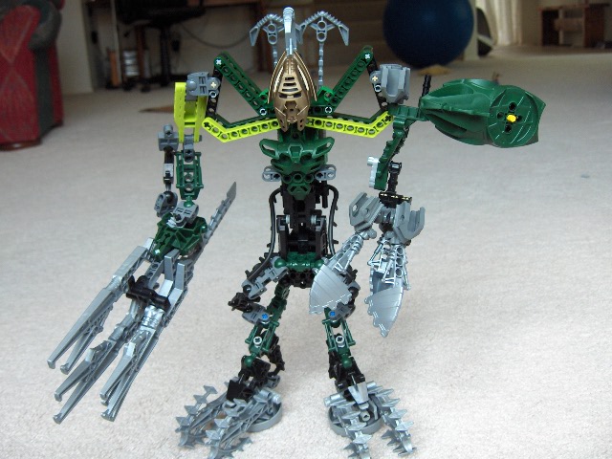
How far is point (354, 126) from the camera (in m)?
0.508
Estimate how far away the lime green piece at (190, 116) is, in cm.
51.4
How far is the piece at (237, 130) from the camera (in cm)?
51.7
